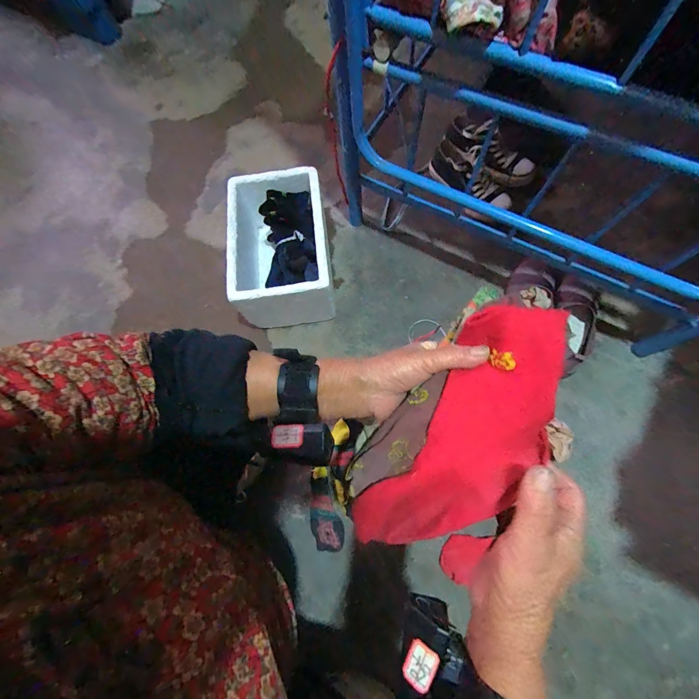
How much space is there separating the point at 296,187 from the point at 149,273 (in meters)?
0.430

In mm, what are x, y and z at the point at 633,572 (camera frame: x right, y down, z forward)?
(475, 374, 528)

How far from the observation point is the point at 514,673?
19.2 centimetres

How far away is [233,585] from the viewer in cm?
21.6

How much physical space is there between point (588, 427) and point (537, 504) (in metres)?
0.493

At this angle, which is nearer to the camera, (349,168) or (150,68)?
(349,168)

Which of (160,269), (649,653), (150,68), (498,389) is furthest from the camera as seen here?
(150,68)

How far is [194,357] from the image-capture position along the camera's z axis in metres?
0.272

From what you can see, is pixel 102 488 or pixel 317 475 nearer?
pixel 102 488

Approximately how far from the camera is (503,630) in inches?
7.85

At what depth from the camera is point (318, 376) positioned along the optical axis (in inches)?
11.00

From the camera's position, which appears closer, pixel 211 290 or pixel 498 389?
pixel 498 389

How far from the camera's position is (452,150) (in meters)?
0.773

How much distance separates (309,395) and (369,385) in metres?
0.054

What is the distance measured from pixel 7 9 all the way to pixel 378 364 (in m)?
1.877

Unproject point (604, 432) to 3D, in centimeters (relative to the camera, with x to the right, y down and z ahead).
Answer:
(46.9, 15.3, 58.1)

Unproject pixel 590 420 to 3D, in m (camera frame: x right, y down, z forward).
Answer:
(0.448, 0.132, 0.585)

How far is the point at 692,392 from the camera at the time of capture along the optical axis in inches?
23.61

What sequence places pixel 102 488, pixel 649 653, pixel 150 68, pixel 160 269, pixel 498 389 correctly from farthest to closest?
pixel 150 68 → pixel 160 269 → pixel 649 653 → pixel 498 389 → pixel 102 488

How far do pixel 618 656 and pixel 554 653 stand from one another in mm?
98

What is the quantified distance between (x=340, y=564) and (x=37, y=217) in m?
1.271

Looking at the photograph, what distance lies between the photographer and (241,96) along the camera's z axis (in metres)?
1.021

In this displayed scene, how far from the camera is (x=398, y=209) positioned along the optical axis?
2.409 feet
